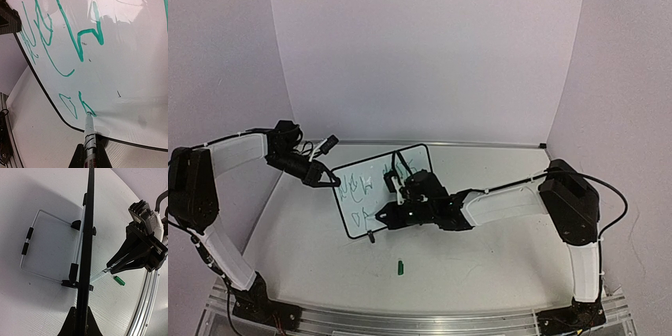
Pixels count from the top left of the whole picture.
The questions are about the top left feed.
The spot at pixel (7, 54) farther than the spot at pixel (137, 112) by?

12.2 in

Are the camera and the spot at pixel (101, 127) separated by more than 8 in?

No

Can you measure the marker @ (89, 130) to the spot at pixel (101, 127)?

1.7 in

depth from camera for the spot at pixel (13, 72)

18.1 in

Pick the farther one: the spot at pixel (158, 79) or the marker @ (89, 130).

The marker @ (89, 130)

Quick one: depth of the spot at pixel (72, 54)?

3.9 in

